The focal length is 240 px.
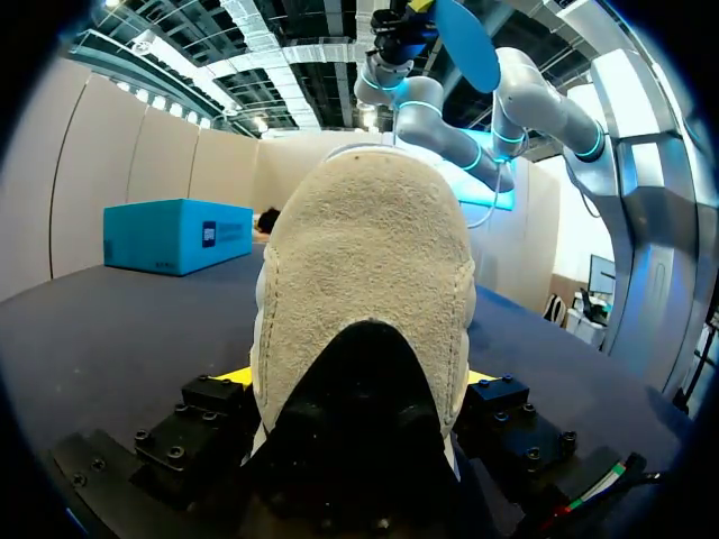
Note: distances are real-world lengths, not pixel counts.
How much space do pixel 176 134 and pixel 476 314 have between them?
8.381 feet

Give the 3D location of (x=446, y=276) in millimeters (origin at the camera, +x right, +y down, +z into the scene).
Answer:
(26, 0, 65)

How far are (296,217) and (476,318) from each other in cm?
31.5

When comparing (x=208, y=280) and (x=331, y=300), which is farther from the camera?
(x=208, y=280)

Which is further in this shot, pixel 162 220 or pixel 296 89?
pixel 296 89

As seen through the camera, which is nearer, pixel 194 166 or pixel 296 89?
pixel 194 166

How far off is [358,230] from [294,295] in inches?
0.97

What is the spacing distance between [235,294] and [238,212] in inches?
14.35

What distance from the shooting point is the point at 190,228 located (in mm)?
358

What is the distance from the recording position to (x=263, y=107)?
4.744m

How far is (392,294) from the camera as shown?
6.2 centimetres

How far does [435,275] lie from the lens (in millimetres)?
64

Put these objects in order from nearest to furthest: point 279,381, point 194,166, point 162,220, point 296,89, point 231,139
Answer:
1. point 279,381
2. point 162,220
3. point 194,166
4. point 231,139
5. point 296,89

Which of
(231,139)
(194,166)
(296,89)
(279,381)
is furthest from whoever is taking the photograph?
(296,89)

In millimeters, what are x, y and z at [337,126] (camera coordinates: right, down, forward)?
(-567, -4301, 5885)

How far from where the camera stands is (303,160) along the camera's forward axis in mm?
2313

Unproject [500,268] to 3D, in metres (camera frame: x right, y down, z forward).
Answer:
(1.460, -0.064, 2.111)

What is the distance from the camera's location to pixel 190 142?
1.641 metres

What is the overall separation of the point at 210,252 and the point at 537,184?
290.3cm

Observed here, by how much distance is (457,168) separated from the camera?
5.387 ft

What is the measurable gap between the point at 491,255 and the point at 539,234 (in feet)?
2.565

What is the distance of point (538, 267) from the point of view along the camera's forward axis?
2.167 m

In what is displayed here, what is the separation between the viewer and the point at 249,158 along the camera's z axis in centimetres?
239.5
